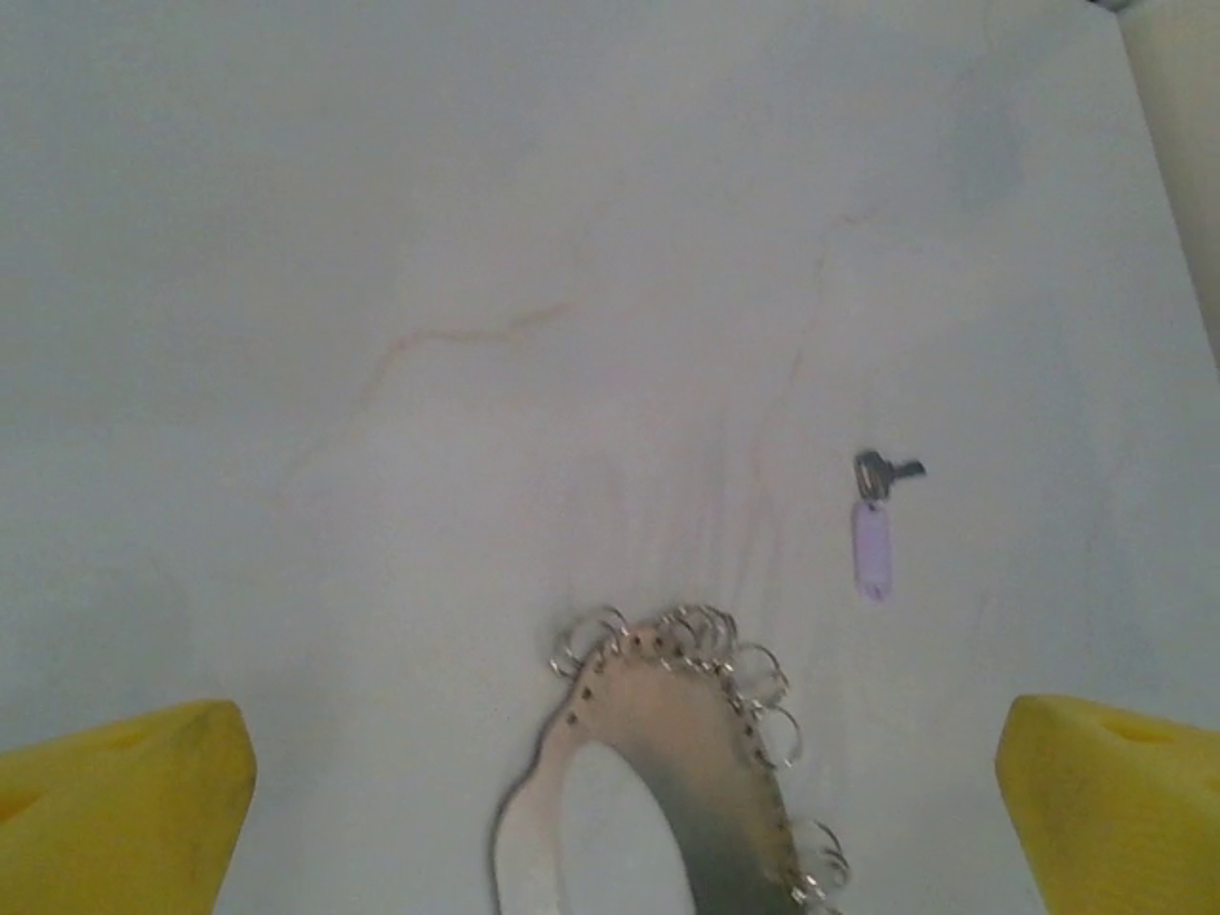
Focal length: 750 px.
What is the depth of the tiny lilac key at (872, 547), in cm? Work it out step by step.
Real span ≈ 4.7 cm
Opposite edges: (870, 501), (875, 600)
Span in the image = √((875 − 870)² + (600 − 501)²) = 99 px
Depth = focal length × real span / span in the image = 750 × 4.7 / 99 = 35.6 cm
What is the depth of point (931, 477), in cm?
38.8
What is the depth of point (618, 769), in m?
0.261
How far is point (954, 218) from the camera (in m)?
0.450
